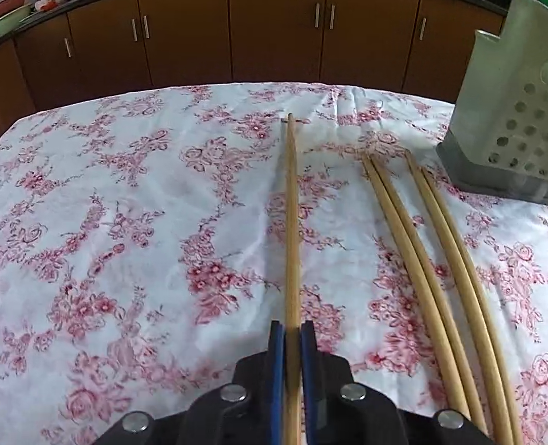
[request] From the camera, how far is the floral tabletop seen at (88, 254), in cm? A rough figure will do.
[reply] That's 15 cm.
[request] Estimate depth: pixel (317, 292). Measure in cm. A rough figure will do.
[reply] Roughly 14 cm from the viewpoint.
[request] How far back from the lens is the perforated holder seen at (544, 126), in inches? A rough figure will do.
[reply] The camera is 6 in from the perforated holder seen at (544, 126).
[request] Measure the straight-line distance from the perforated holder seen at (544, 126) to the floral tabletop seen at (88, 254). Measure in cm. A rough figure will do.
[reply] 29 cm or so.
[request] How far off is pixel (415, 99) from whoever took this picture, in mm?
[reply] 284 mm from the camera.
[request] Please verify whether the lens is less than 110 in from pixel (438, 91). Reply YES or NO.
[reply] YES
